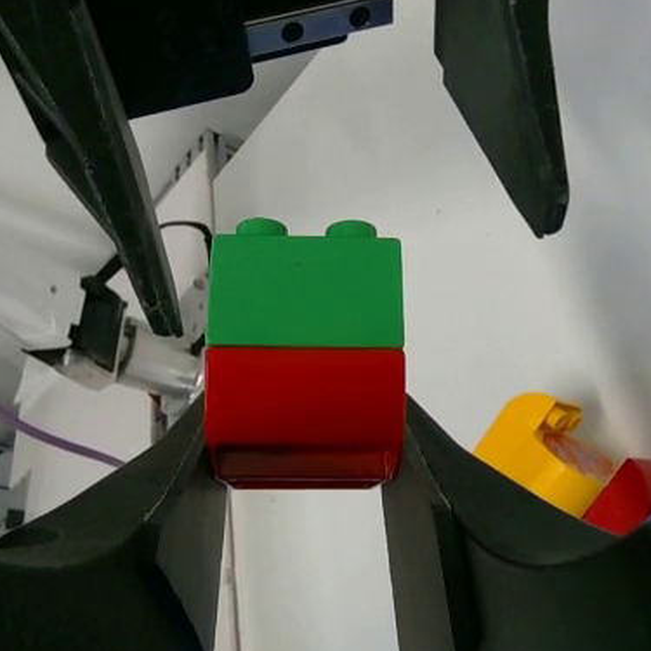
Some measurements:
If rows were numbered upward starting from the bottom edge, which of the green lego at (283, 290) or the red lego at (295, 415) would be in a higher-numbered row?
The green lego.

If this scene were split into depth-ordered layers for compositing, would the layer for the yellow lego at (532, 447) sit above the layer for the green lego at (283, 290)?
No.

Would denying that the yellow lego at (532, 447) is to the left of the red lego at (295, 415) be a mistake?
No.

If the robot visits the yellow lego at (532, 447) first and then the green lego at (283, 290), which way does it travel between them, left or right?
Left.

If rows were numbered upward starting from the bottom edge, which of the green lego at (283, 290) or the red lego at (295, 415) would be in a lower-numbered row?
The red lego.

